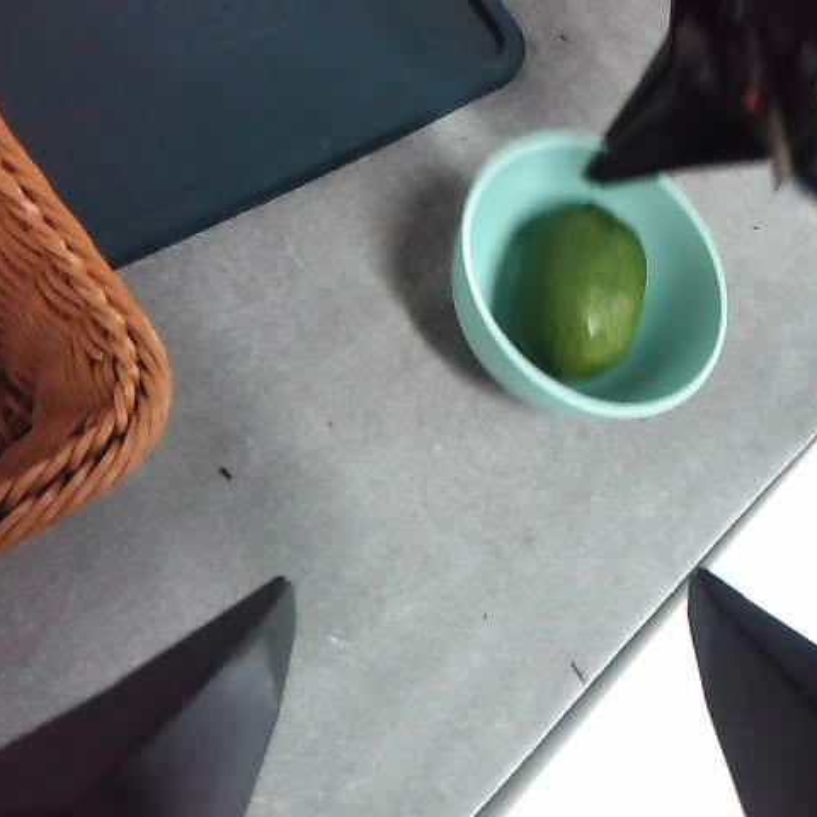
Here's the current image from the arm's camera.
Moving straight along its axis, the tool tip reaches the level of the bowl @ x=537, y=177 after 23.4 cm.
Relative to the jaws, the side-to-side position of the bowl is 1.7 cm right.
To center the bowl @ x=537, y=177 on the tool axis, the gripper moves 1.7 cm right and 4.9 cm up.
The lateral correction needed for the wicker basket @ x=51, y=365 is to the left.
